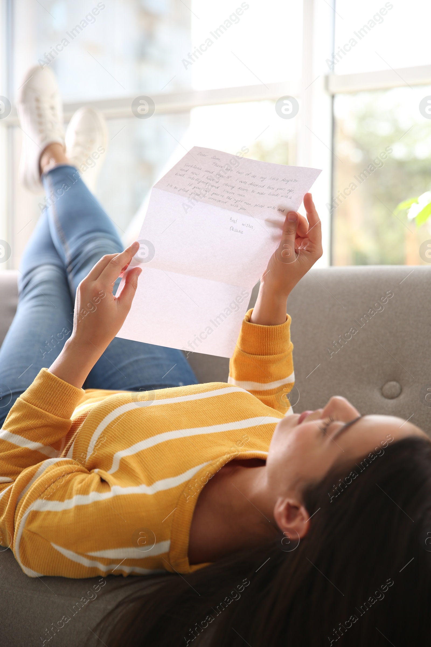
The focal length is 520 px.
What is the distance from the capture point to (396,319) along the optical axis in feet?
3.62

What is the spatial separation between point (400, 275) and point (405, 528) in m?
0.72

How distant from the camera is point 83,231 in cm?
127

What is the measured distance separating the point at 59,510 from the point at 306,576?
0.31 meters

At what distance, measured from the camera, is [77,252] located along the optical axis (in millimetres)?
1247

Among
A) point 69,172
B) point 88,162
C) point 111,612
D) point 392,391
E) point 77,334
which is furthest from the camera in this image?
point 88,162

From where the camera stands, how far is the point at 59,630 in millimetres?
605

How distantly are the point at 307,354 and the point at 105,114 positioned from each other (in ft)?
5.86

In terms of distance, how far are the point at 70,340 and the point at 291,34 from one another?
183 centimetres

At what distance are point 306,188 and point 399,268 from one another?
19.5 inches

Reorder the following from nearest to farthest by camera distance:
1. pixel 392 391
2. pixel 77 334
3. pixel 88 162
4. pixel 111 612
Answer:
pixel 111 612 → pixel 77 334 → pixel 392 391 → pixel 88 162

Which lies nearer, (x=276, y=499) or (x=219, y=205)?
(x=276, y=499)

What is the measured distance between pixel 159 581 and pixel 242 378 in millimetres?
420

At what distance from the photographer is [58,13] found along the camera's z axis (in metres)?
2.48

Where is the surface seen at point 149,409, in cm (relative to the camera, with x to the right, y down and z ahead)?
(-10, 13, 78)

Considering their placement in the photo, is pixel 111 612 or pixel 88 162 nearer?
pixel 111 612

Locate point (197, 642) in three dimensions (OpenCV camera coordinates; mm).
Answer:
(-19, 340, 556)

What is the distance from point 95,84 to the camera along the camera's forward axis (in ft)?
7.98

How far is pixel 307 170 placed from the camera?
2.47 feet

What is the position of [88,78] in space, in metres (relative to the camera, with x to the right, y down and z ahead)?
(-0.59, -1.15, 2.44)

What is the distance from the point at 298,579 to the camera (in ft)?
1.78

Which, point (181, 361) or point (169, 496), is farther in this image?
point (181, 361)

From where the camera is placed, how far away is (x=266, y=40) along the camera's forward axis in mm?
2102
